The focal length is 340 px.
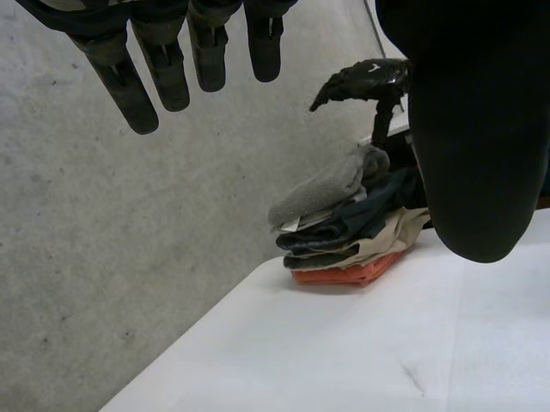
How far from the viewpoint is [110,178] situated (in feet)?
2.223

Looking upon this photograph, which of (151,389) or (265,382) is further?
(151,389)

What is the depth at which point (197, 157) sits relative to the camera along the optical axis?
87.0cm

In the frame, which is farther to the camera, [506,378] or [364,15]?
[364,15]

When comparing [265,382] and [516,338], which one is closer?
[516,338]

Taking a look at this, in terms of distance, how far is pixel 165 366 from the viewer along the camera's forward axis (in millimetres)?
623

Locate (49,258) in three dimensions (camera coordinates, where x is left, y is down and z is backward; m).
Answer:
(0.382, 0.084, -0.564)

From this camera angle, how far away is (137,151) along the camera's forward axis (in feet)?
2.428

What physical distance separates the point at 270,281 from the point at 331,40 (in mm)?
1479

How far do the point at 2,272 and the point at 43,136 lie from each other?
24.2 cm

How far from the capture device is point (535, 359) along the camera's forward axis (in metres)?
0.325

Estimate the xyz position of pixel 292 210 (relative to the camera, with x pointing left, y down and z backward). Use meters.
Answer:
(-0.031, 0.003, -0.627)

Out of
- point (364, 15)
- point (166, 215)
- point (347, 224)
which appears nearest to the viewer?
point (347, 224)

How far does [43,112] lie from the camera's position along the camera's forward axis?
1.988 feet

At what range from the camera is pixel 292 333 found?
1.782 feet

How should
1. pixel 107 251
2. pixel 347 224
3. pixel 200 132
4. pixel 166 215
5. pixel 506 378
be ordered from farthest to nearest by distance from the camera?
pixel 200 132 > pixel 166 215 > pixel 107 251 > pixel 347 224 > pixel 506 378

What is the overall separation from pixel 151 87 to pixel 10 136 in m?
0.328

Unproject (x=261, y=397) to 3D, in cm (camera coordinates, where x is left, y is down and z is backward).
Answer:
(1.8, 24.2, -42.8)

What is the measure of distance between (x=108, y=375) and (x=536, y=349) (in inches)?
25.07

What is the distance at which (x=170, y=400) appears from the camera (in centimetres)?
50.7

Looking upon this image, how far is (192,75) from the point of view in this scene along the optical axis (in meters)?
0.914

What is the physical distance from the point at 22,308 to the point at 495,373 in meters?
0.640

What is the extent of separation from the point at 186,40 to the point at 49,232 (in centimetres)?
62.8
